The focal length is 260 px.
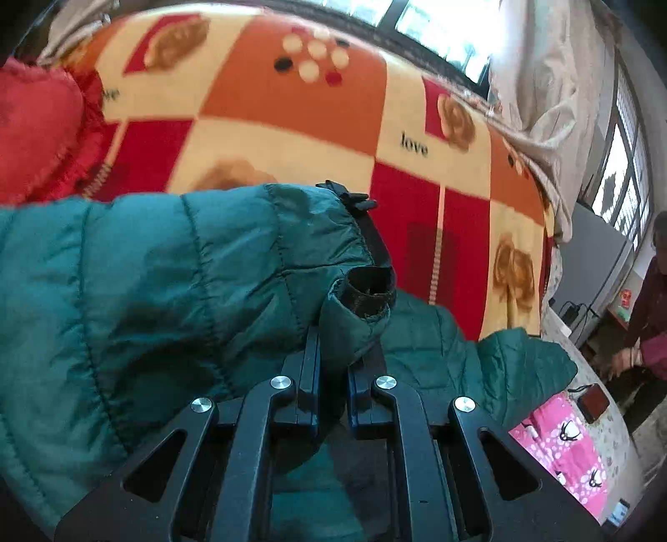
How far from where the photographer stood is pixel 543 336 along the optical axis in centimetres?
52.4

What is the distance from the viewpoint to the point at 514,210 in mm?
450

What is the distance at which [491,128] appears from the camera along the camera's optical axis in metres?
0.44

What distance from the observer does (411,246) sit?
369 mm

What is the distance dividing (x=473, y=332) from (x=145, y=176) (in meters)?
0.58

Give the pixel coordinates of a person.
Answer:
(655, 300)

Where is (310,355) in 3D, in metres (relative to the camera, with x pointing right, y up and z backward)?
(-0.007, -0.030, -0.092)

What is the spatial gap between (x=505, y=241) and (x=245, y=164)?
504 mm

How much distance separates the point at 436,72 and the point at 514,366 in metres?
0.78

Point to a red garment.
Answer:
(38, 125)

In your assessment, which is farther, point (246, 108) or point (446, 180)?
point (446, 180)

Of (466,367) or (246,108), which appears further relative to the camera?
(466,367)

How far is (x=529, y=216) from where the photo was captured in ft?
1.54

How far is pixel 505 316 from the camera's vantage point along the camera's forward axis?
0.45m

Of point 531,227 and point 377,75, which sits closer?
point 377,75

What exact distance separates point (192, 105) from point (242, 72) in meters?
0.09

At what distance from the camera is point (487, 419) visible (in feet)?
0.18

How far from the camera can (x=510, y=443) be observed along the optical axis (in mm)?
45

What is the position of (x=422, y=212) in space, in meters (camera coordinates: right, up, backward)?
(0.143, 0.095, -0.374)
